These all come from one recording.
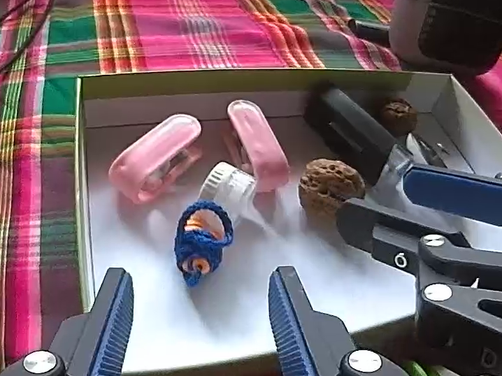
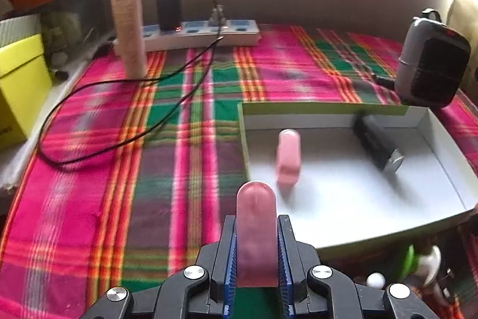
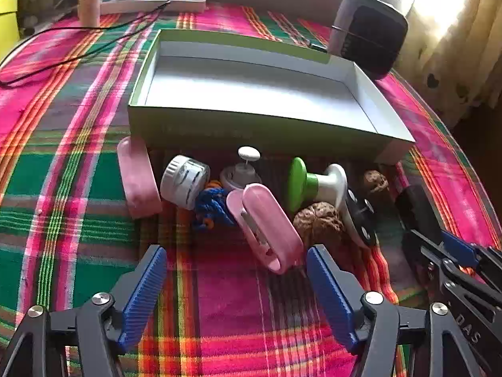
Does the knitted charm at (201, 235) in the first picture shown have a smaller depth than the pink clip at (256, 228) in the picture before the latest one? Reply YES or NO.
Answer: NO
